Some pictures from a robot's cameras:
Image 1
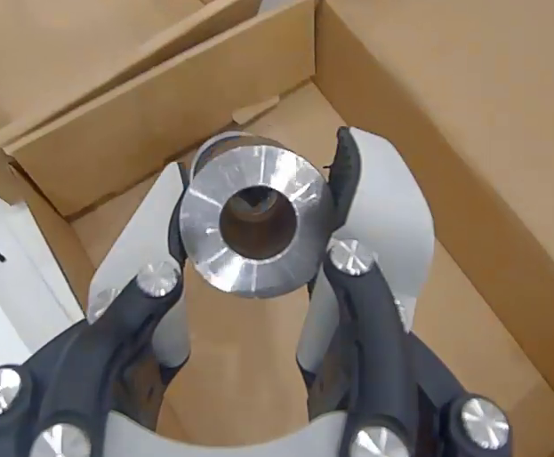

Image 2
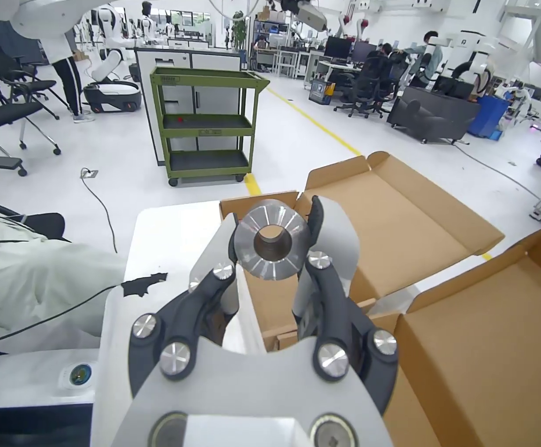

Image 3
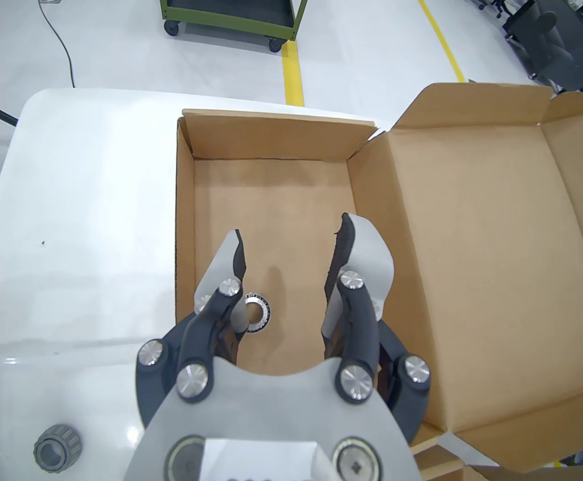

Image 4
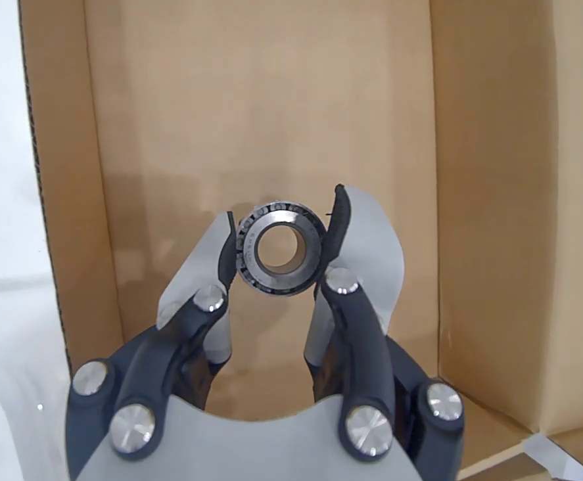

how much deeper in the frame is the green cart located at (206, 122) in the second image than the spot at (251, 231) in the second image 129.7 centimeters
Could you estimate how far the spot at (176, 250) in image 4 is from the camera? 16.6 centimeters
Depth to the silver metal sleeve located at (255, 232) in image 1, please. 11.4 centimeters
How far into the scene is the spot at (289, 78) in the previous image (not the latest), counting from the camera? 108.2 centimeters
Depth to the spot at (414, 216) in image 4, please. 19.8 centimeters
